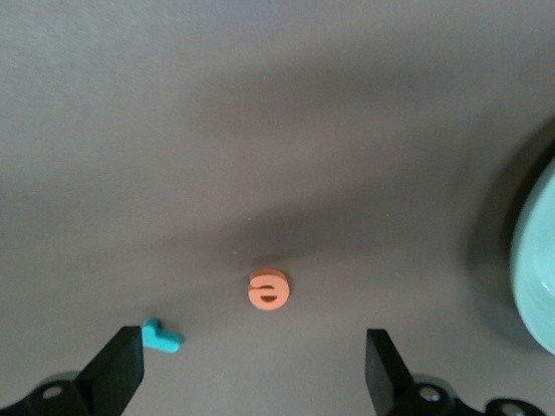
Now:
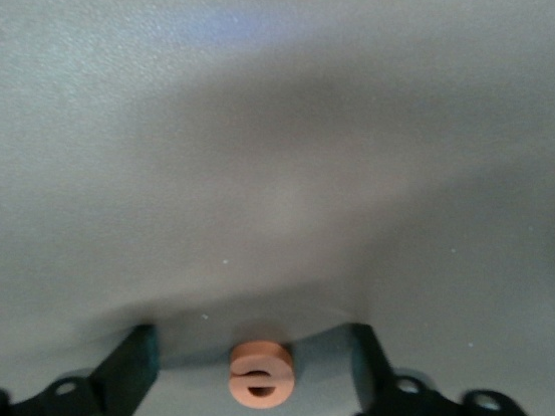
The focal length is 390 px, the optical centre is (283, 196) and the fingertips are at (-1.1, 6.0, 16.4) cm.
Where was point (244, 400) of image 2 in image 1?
[256, 304]
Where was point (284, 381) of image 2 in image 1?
[283, 292]
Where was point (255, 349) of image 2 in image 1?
[267, 272]
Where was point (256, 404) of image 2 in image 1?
[264, 307]
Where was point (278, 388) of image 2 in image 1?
[279, 297]
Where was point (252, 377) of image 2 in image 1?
[263, 289]
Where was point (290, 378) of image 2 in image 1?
[287, 291]
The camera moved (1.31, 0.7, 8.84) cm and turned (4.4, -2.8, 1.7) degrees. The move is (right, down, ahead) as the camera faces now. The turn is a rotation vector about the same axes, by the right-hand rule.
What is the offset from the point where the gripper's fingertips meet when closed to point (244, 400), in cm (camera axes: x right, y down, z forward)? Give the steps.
Match in image 1: (256, 304)
Lens distortion: small
Without the rotation = (256, 304) rotated by (-4.4, 2.8, -1.7) degrees = (278, 337)
Parallax in y = 337 - 400 = -63 px
Pixels from centre = 337 - 196 = 141 px
Depth = (focal length * move down - pixels from centre * move ahead) / parallax = (390 * 0.7 - 141 * 8.84) / (-63) = (273 - 1246.44) / (-63) = -973.44 / (-63) = 15.5 cm
Right of the camera = (x - centre x) * depth / focal length = (244 - 283) * 15.5 / 390 = -1.6 cm
Down from the camera = (y - centre y) * depth / focal length = (400 - 196) * 15.5 / 390 = 8.1 cm
Offset = (right, down, depth) - fingertips = (-1.6, 8.1, 15.5) - (-1.1, 6.0, 16.4) = (-0.5, 2.1, -0.9) cm
If I closed now, would that point be between the fingertips? no
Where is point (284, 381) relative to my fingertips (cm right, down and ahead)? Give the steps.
Match in image 1: (283, 292)
Lens distortion: small
Without the rotation = (283, 292) rotated by (-4.4, 2.8, -1.7) degrees = (306, 324)
Parallax in y = 324 - 381 = -57 px
Pixels from centre = 324 - 196 = 128 px
Depth = (focal length * move down - pixels from centre * move ahead) / parallax = (390 * 0.7 - 128 * 8.84) / (-57) = (273 - 1131.52) / (-57) = -858.52 / (-57) = 15.1 cm
Right of the camera = (x - centre x) * depth / focal length = (284 - 283) * 15.1 / 390 = 0.0 cm
Down from the camera = (y - centre y) * depth / focal length = (381 - 196) * 15.1 / 390 = 7.2 cm
Offset = (right, down, depth) - fingertips = (0.0, 7.2, 15.1) - (-1.1, 6.0, 16.4) = (1.1, 1.2, -1.3) cm
If I closed now, would that point be between the fingertips? maybe
